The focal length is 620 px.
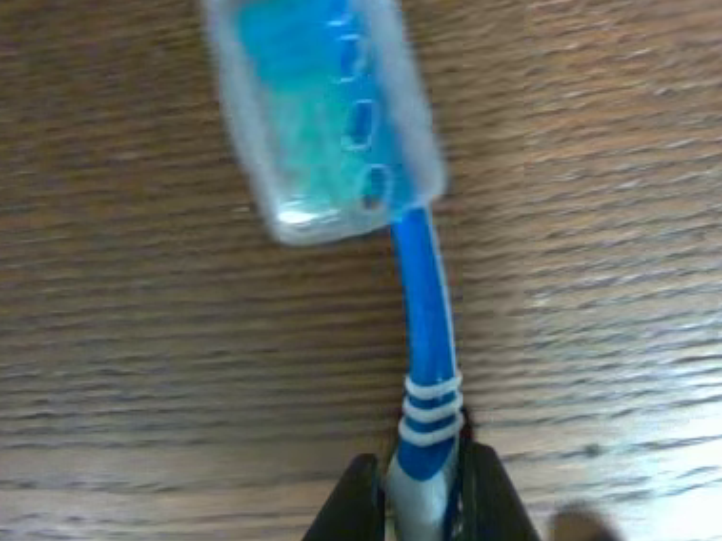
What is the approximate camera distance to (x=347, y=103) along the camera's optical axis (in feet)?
0.29

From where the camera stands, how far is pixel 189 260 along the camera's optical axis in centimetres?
9.9

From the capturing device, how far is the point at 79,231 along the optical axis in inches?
3.97

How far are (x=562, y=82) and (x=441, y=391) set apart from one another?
0.163 ft

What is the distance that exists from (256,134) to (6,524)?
3.33 inches

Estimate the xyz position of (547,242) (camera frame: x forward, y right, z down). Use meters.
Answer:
(0.091, 0.028, -0.004)

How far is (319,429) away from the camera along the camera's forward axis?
10.3cm

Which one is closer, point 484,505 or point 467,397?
point 484,505

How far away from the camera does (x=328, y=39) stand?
88 millimetres

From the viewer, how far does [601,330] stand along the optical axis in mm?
93

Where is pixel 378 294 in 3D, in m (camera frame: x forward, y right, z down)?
(0.097, 0.003, 0.004)

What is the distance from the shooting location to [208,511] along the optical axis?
0.357ft

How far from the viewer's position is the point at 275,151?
0.09 metres

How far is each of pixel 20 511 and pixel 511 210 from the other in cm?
10.1

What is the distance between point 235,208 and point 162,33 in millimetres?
28

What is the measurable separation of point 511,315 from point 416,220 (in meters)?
0.02

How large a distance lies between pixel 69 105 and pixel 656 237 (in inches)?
3.60

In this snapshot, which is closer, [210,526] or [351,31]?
[351,31]

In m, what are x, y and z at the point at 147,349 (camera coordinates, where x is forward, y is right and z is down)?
(0.104, -0.035, 0.013)

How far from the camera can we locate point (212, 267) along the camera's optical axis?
99 mm
